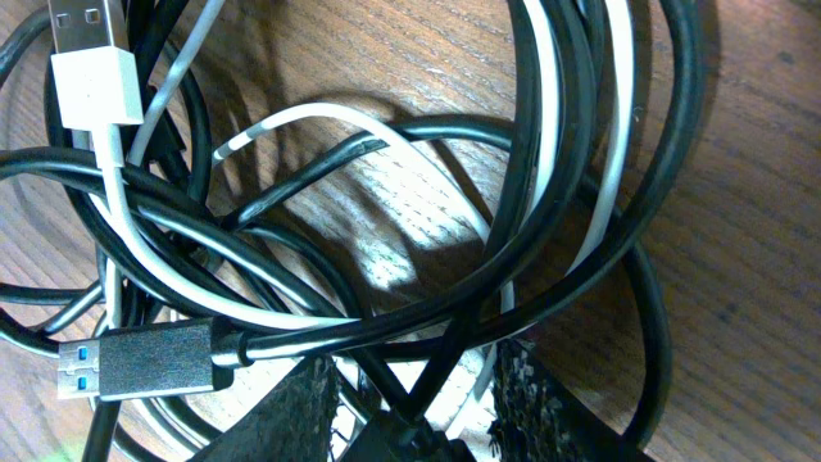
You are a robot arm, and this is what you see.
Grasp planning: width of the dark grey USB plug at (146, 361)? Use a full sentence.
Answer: The real-world width of the dark grey USB plug at (146, 361) is close to 0.6 in.
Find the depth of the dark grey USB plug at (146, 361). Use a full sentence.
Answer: In this image, the depth of the dark grey USB plug at (146, 361) is roughly 3.5 in.
